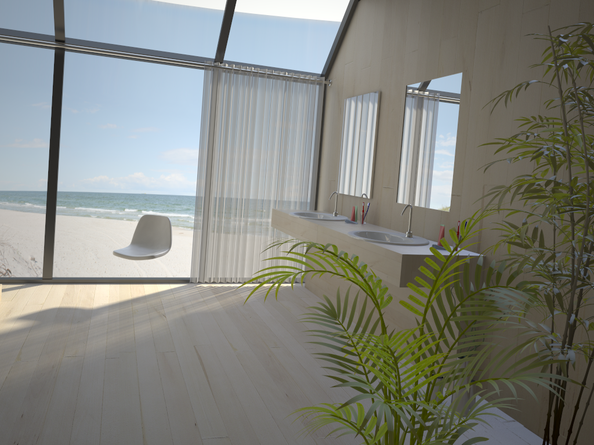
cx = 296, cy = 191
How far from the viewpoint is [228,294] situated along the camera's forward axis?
15.1 feet

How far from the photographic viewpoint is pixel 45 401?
7.91 feet

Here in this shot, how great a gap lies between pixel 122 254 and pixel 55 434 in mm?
2102

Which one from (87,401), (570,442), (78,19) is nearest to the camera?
(570,442)

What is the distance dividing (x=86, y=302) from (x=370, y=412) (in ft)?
11.3

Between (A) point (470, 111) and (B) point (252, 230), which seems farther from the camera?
(B) point (252, 230)

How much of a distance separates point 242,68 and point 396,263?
2.85 metres

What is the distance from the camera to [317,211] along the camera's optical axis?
5028 mm

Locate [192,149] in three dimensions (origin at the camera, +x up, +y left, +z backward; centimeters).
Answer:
(123, 301, -1483)

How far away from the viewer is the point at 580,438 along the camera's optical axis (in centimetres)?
223

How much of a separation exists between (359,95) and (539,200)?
261cm

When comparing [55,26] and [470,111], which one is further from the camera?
[55,26]

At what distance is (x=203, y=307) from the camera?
163 inches

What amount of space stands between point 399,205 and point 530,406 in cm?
162

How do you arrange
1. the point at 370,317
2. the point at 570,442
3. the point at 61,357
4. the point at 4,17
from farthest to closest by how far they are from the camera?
the point at 4,17, the point at 61,357, the point at 570,442, the point at 370,317

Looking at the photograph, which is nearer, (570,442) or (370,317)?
(370,317)

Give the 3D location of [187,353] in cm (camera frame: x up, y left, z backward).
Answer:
(-99, 67, -314)

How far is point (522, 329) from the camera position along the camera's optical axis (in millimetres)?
2573

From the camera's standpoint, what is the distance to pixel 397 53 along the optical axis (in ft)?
12.8

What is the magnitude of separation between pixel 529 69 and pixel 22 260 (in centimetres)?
1400

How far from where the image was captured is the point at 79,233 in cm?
1413

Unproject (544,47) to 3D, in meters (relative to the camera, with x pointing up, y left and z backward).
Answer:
(0.72, -1.23, -2.54)

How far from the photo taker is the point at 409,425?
1122mm
